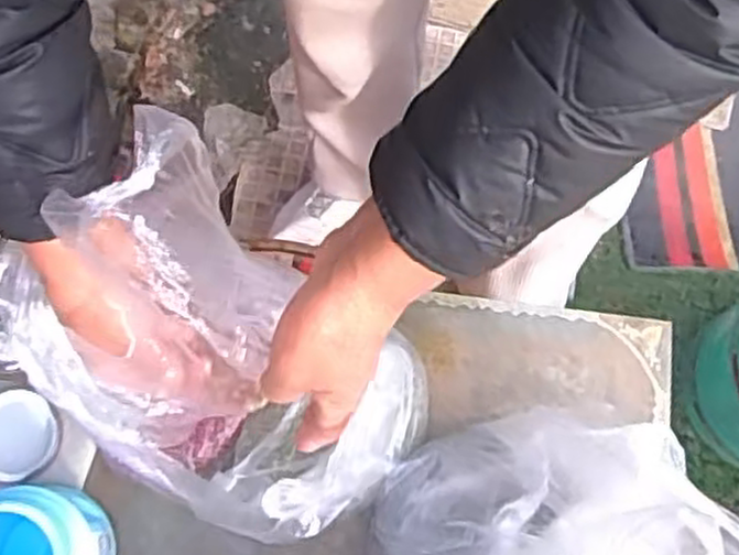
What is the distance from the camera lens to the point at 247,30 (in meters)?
1.345

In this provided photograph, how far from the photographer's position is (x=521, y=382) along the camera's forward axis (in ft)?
2.280

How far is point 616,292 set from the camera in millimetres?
1218

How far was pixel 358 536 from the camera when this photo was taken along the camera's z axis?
65.6 cm

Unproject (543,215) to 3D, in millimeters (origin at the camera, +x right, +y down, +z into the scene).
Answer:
(78, -28, 375)

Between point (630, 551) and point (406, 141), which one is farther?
point (630, 551)

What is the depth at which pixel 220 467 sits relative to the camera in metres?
0.665

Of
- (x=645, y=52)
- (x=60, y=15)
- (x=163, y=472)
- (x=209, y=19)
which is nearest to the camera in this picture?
(x=645, y=52)

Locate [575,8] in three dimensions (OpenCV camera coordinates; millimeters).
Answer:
(82, -107, 330)

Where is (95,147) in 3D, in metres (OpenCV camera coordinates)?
(-0.150, -0.072, 0.462)

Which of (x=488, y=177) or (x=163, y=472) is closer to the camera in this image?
(x=488, y=177)

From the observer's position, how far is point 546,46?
0.338 metres

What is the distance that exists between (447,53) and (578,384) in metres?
0.858

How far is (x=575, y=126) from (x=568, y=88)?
0.051 feet

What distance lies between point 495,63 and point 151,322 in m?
0.283

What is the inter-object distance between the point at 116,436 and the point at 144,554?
0.114 metres

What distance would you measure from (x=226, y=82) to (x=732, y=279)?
2.692 feet

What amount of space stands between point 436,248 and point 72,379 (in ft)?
0.883

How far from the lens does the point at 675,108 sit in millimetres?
336

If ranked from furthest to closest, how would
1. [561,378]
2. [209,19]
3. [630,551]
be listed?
[209,19], [561,378], [630,551]

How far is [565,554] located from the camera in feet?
1.721

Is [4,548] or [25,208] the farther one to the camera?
[4,548]

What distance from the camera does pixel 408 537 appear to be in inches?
23.45
